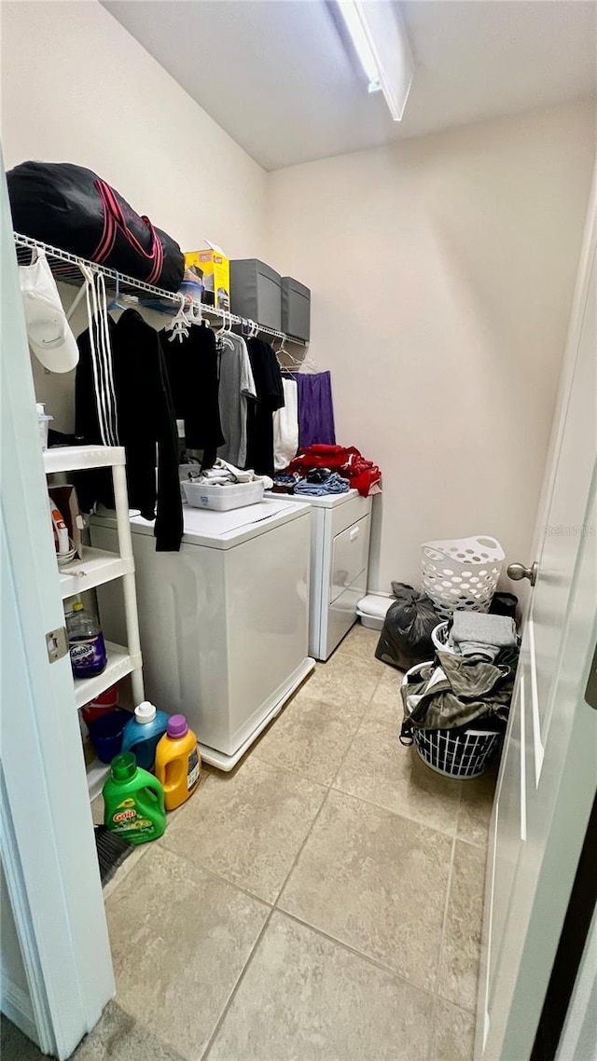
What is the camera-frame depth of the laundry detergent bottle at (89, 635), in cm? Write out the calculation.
Opposite edges: (80, 602), (91, 678)
Real span across the view ≈ 25.5 cm
Span in the image = √((91 - 80)² + (678 - 602)²) = 77 px
Focal length ≈ 420 px
Distance = focal length · real span / span in the image = 420 · 25.5 / 77 = 139.1 cm
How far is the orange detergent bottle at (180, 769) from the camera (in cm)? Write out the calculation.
Opposite edges: (177, 714), (177, 808)
Real span across the view ≈ 32.7 cm
Span in the image = 808 - 714 = 94 px
Distance = focal length · real span / span in the image = 420 · 32.7 / 94 = 146.1 cm
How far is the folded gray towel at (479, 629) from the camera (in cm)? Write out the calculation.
Opposite edges: (451, 626), (516, 633)
Real span across the view ≈ 29.0 cm
Span in the image = √((516 - 451)² + (633 - 626)²) = 65 px
Distance = focal length · real span / span in the image = 420 · 29.0 / 65 = 187.4 cm
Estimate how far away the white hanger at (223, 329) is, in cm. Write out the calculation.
Opposite edges: (222, 308), (222, 347)
Real span across the view ≈ 19.0 cm
Span in the image = 347 - 308 = 39 px
Distance = focal length · real span / span in the image = 420 · 19.0 / 39 = 204.6 cm
